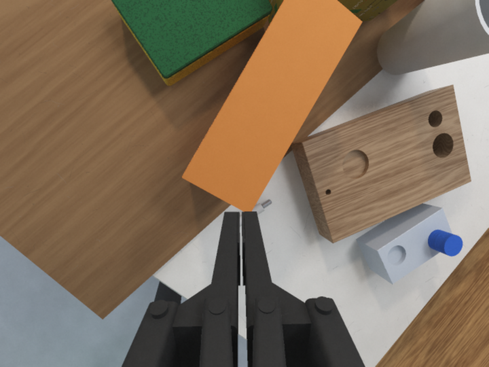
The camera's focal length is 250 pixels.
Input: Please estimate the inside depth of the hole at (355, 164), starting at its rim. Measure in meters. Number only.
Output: 0.005
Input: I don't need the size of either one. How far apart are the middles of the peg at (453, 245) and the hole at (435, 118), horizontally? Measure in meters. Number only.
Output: 0.125
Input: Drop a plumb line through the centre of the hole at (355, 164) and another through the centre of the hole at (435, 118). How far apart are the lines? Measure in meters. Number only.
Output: 0.097
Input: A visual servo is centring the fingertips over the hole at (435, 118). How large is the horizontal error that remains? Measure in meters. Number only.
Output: 0.227
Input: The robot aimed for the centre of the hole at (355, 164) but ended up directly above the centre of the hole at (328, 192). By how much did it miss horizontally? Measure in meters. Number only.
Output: 0.038
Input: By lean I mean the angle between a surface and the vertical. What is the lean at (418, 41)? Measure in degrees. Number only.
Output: 6
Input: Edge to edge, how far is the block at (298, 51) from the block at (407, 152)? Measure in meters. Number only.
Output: 0.027
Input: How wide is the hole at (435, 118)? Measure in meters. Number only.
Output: 0.017
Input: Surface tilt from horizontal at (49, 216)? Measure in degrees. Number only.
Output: 0
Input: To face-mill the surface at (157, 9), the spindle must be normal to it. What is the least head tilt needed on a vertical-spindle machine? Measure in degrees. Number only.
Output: 0
